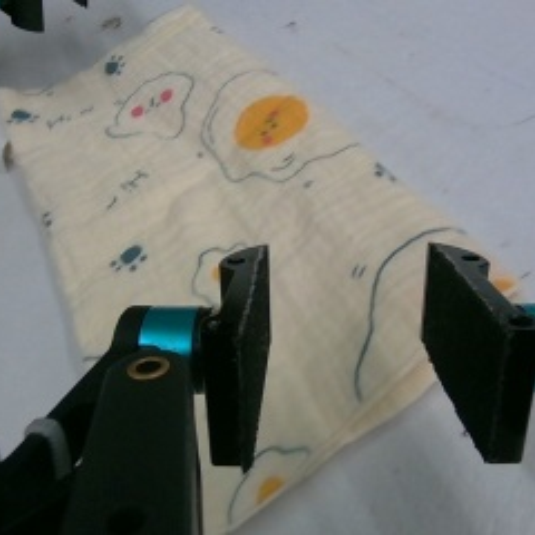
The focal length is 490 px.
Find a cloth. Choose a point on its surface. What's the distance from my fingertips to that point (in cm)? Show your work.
Where the fingertips would meet: pixel (336, 295), depth ~ 11.2 cm
Cloth: pixel (186, 163), depth ~ 23.7 cm
Forward = object depth - fingertip depth = 23.7 - 11.2 = 12.5 cm
Right of the fingertips ~ -6.3 cm
Down from the fingertips ~ -5.7 cm
Straight-line distance = sqrt(forward**2 + right**2 + down**2) = sqrt(12.5**2 + (-6.3)**2 + (-5.7)**2) = 15.1 cm
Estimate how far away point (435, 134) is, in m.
0.22
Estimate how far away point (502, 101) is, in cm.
21.9
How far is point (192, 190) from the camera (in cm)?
22.7
